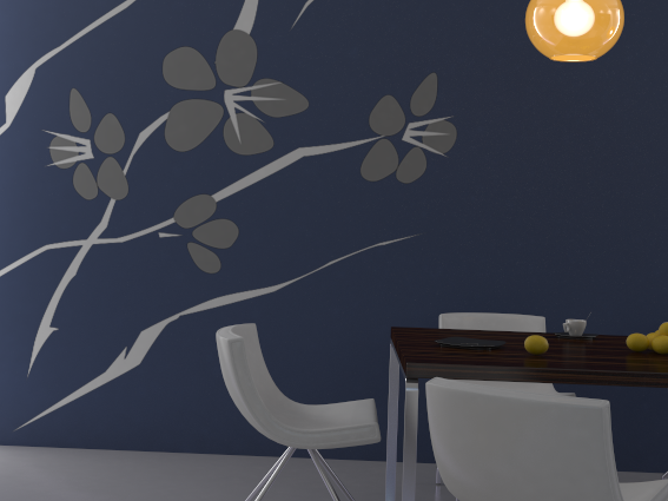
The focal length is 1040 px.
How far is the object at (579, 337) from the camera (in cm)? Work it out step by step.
Edges: (554, 335), (596, 337)
Physical span ~ 16.8 cm
Span in the image = sqrt((596 - 554)**2 + (337 - 335)**2) = 42 px
Depth = focal length * physical span / span in the image = 1040 * 16.8 / 42 = 416.0 cm
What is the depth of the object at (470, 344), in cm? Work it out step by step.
Edges: (435, 340), (501, 346)
Physical span ~ 24.1 cm
Span in the image = sqrt((501 - 435)**2 + (346 - 340)**2) = 66 px
Depth = focal length * physical span / span in the image = 1040 * 24.1 / 66 = 379.8 cm
